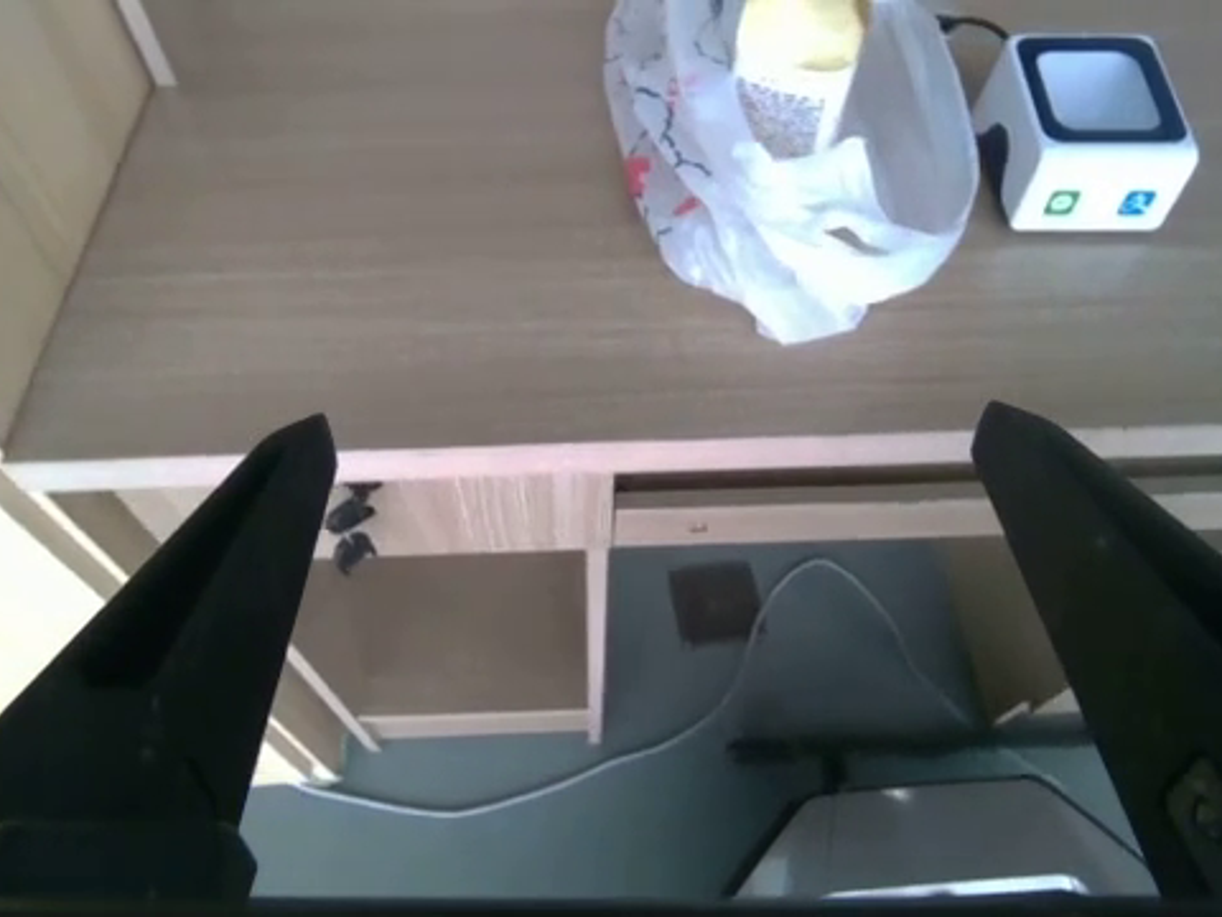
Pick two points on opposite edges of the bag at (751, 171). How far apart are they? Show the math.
True span ≈ 19.7 cm
Endpoints: (627, 171), (976, 171)
Apparent span = 976 - 627 = 349 px
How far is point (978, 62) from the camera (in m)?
0.611
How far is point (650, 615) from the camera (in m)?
1.121
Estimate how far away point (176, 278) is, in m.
0.496
